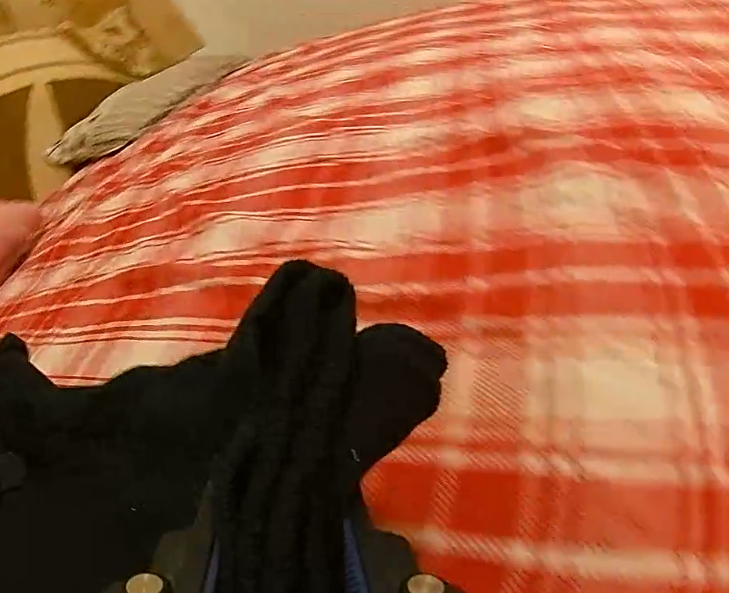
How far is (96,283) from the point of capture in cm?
50.3

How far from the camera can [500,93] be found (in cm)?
51.0

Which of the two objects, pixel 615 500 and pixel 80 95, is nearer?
pixel 615 500

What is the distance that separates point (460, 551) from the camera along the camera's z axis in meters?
0.17

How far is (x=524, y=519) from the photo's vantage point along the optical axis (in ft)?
0.57

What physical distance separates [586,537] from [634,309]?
0.13 metres

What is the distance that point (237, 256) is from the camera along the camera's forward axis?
417 millimetres

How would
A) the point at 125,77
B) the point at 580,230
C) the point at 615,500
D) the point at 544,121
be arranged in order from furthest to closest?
the point at 125,77 > the point at 544,121 > the point at 580,230 > the point at 615,500

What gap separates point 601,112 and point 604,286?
0.792 feet

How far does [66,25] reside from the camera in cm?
115.0

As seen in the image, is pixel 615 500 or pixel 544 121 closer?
pixel 615 500

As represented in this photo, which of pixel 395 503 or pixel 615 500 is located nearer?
pixel 615 500

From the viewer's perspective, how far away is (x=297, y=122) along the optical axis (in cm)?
64.9

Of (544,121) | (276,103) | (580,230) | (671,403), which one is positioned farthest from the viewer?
(276,103)

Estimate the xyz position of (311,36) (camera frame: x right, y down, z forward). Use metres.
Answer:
(-0.176, -1.117, 1.833)

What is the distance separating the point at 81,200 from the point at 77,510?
859 mm

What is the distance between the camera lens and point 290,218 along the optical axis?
1.438 ft

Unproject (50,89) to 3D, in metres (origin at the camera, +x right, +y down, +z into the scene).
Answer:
(-0.888, -0.666, 1.119)

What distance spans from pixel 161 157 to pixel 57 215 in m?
0.29

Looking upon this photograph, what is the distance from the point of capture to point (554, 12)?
77.8 cm

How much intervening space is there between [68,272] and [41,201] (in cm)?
75.9

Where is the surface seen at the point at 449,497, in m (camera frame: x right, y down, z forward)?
(0.040, 0.085, 0.195)

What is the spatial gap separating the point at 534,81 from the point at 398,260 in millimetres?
338
